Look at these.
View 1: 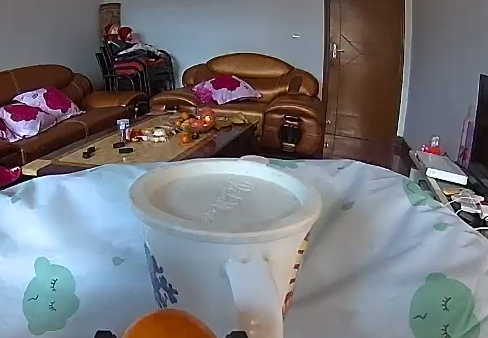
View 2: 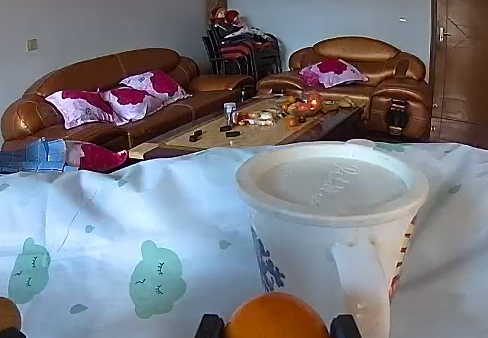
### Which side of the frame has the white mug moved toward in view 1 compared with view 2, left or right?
left

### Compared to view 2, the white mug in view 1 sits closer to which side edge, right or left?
left

